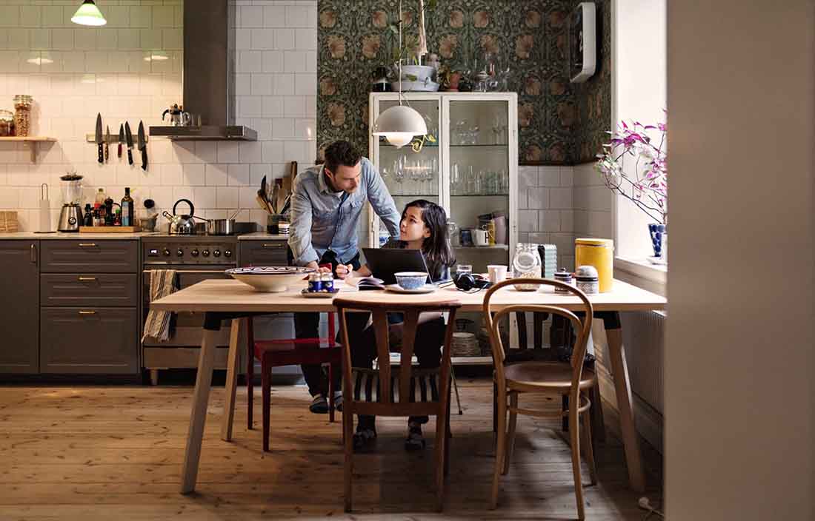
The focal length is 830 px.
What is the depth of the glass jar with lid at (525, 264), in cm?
385.0
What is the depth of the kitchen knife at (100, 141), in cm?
597.7
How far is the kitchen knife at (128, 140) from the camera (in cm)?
603.9
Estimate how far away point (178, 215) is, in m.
5.652
